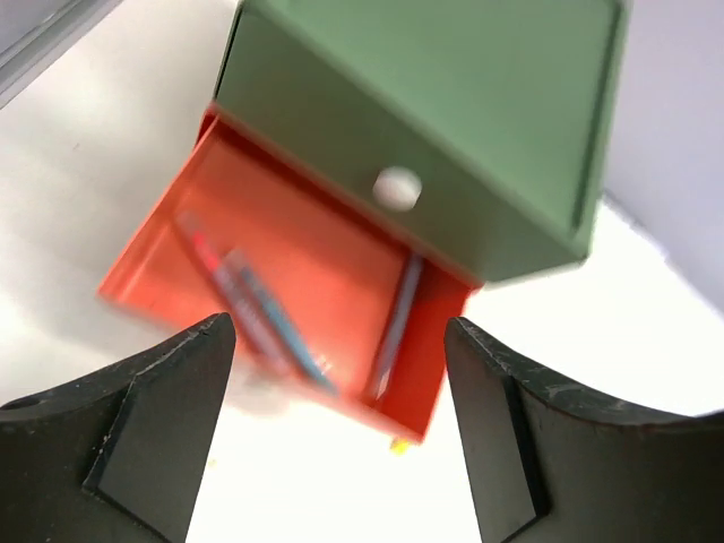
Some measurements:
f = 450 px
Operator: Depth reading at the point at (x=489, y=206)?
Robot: around 203 millimetres
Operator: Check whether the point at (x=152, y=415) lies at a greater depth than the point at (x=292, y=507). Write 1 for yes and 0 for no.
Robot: 0
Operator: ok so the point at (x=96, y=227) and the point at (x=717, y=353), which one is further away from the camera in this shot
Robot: the point at (x=717, y=353)
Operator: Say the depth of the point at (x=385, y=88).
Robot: around 172 millimetres
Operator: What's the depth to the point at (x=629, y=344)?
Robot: around 563 millimetres
